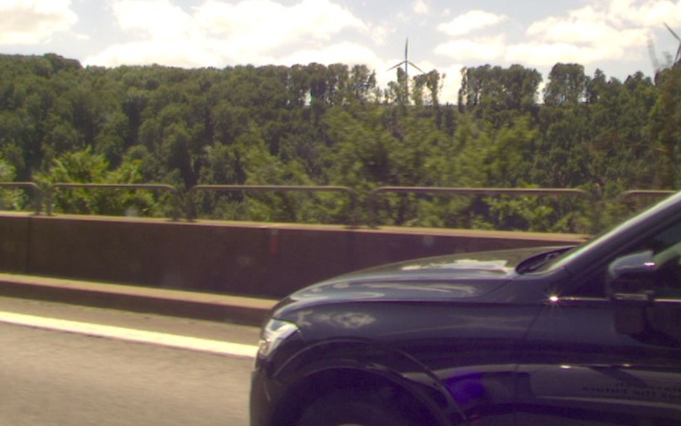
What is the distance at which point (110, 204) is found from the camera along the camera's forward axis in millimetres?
21322

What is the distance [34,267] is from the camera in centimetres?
1135

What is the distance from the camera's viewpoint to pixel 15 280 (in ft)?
35.1

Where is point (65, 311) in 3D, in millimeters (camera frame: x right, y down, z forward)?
(-2907, 988, 9574)

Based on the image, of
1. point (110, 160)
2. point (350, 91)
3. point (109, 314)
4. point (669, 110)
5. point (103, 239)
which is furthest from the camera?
point (110, 160)

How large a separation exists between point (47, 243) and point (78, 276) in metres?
0.71

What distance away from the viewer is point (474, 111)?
49.3 ft

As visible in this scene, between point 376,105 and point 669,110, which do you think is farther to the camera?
point 376,105

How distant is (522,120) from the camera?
13452 millimetres

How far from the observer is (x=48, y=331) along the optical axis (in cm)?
852

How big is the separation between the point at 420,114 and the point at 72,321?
6.51 m

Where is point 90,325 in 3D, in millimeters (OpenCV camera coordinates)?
(-2389, 1026, 8656)

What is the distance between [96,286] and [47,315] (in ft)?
2.76

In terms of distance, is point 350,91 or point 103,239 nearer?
point 103,239

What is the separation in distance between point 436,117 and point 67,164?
39.4ft

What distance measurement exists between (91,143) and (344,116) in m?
11.4

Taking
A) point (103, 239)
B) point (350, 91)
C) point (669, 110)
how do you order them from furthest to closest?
point (350, 91) → point (669, 110) → point (103, 239)

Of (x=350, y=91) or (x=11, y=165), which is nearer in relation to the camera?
(x=350, y=91)

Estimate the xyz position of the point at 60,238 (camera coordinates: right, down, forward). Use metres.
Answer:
(-3.44, 0.28, 11.07)

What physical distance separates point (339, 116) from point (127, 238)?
397cm

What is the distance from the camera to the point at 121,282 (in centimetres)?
1042

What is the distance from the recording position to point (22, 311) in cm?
958

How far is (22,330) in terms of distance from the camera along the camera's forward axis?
8613 mm
